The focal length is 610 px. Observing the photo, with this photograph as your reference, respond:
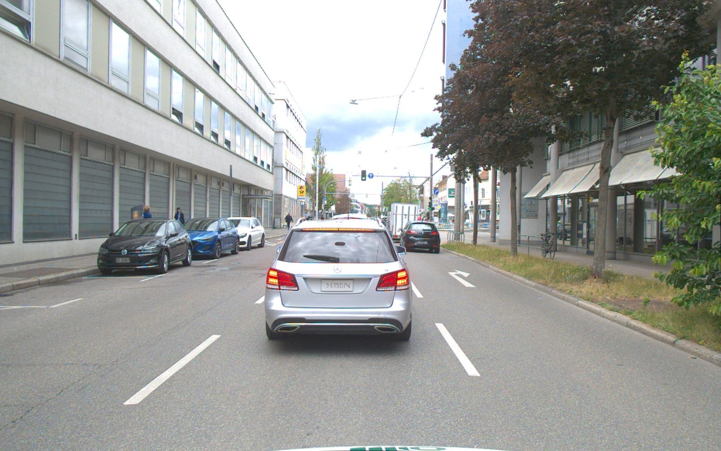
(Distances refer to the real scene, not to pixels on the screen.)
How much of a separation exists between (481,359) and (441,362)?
1.65 ft

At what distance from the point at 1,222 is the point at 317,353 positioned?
1344 centimetres

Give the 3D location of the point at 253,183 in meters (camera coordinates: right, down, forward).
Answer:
(-8.86, -2.87, 47.47)

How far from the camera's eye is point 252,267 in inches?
734

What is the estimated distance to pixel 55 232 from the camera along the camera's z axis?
19.0 metres

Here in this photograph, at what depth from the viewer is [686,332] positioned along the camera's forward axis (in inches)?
325

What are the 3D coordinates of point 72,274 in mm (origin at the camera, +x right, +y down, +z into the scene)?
(-7434, 1280, 15349)

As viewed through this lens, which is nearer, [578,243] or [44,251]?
[44,251]

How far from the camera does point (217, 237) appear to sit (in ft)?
72.3

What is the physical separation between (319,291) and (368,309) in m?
0.59

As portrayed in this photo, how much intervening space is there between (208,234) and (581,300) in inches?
560

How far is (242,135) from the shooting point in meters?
43.7

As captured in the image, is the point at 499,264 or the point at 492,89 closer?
the point at 499,264

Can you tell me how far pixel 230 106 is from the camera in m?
39.1

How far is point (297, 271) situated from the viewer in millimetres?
6768

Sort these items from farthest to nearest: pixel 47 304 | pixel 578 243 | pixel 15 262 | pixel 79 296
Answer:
pixel 578 243
pixel 15 262
pixel 79 296
pixel 47 304

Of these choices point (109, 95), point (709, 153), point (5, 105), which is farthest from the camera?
point (109, 95)

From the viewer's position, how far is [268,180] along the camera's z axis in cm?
5488

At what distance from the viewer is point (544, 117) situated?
2001 centimetres

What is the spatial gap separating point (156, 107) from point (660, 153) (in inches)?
878

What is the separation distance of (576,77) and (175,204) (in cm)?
2224

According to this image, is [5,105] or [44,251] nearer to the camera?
[5,105]

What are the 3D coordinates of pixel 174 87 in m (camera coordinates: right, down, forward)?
(-8.91, -5.91, 28.09)
